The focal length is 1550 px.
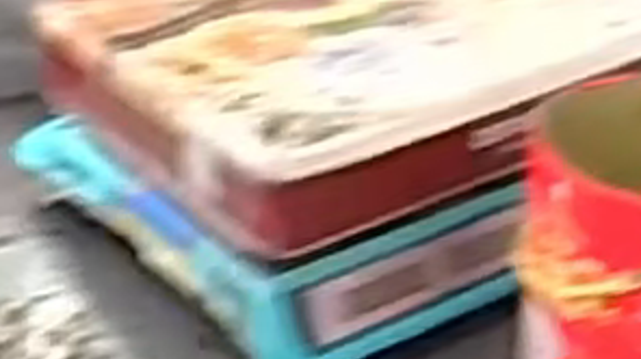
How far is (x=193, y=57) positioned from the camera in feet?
3.114

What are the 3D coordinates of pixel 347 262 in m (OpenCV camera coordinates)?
(0.016, 0.047, 0.883)

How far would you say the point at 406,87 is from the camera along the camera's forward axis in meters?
0.880

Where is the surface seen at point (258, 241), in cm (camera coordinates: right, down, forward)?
(-3.4, 3.4, 86.7)

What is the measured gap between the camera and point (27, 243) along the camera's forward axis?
107.9 cm

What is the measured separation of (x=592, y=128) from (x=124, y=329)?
0.353 meters

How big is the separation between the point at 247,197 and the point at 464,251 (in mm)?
144

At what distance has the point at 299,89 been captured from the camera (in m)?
0.880

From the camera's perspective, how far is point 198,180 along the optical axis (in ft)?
2.882

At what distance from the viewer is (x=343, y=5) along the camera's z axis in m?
1.009

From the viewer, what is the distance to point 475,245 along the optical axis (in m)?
0.922

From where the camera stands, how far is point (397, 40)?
94.6 cm

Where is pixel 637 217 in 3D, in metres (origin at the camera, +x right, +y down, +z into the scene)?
(0.158, 0.019, 0.761)

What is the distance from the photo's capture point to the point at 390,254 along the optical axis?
898 mm

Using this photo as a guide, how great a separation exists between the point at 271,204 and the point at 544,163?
0.161m
